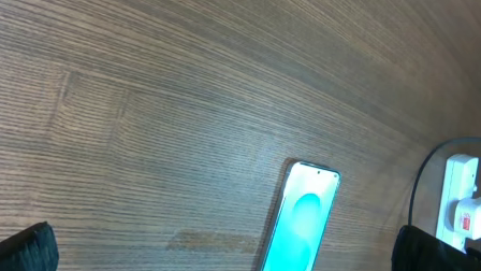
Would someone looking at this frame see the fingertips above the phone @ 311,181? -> No.
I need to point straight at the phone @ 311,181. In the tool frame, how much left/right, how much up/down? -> To center the phone @ 311,181 on the tool axis, the gripper moves 7.6 centimetres to the right and 12.1 centimetres down.
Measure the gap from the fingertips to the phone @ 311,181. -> The fingertips are 24.2 centimetres from the phone @ 311,181.
